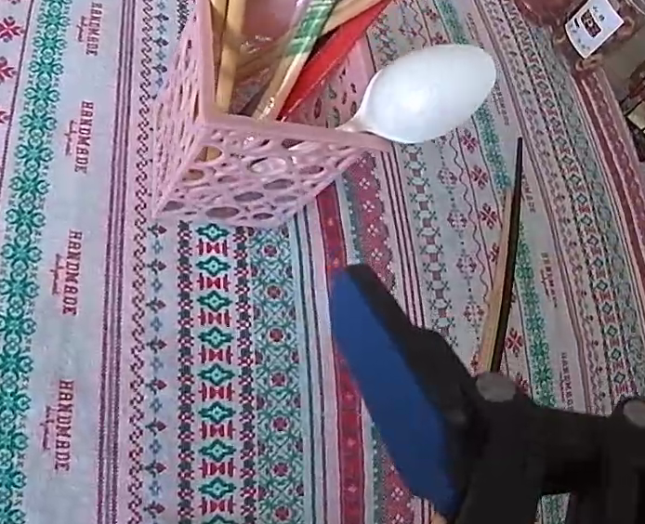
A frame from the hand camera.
| farther from viewpoint the spot at (x=586, y=92) vs the spot at (x=21, y=522) | The spot at (x=586, y=92). |
| nearer of the spot at (x=293, y=228) and the spot at (x=538, y=373) | The spot at (x=293, y=228). |
| viewer distance to the spot at (x=335, y=361) | 29.0 cm. |
| d(the spot at (x=335, y=361), the spot at (x=274, y=186)) | 9.7 cm. |
